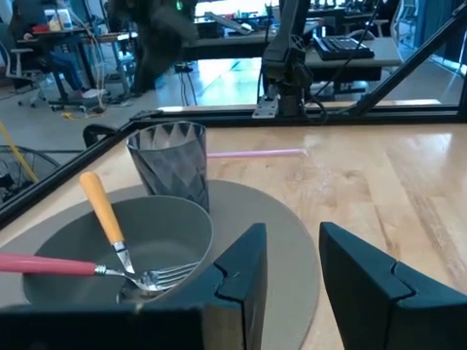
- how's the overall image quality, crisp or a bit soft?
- a bit soft and blurry
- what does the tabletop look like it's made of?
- light-coloured wood
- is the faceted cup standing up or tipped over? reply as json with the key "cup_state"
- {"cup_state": "standing up"}
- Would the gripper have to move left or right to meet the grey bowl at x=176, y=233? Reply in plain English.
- Left, as far as I can tell.
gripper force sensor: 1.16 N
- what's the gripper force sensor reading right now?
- the gripper force sensor reads 1.16 N.
